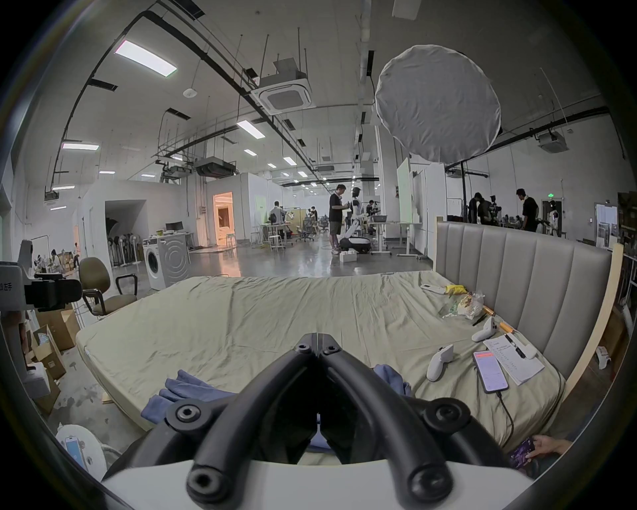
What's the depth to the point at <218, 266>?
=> 4.12 m
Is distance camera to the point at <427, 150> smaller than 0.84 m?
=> no
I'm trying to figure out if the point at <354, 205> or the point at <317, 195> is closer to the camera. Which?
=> the point at <354, 205>
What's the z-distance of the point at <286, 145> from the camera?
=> 6.95 m
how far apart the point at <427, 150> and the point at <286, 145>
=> 7.34 m
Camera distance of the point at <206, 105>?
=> 4.23 m
